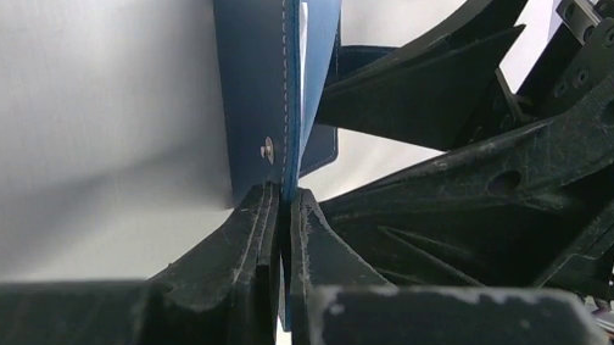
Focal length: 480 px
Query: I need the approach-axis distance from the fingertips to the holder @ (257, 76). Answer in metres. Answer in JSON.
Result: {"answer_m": 0.04}
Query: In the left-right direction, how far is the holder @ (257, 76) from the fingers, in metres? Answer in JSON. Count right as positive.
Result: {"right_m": -0.01}
